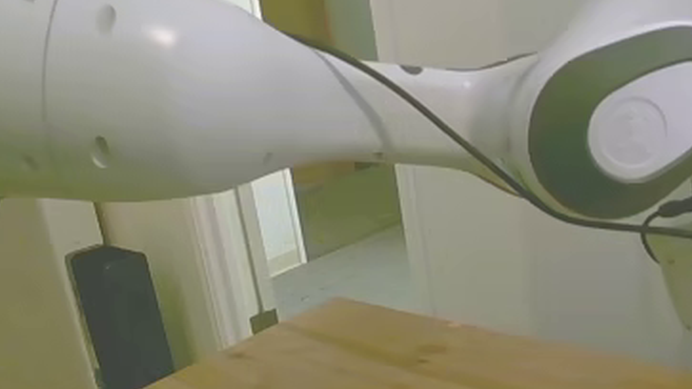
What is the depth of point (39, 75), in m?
0.308
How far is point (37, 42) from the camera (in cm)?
30.9
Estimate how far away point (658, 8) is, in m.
0.375
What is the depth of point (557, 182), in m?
0.373
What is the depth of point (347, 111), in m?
0.448
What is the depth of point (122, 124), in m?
0.319
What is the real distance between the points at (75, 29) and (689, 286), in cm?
38.7
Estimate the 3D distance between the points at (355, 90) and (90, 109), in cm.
16.8
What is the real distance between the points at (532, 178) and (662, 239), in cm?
15.4
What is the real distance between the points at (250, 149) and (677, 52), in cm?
21.2
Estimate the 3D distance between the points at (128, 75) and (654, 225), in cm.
34.2
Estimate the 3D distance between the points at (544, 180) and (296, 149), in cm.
14.0
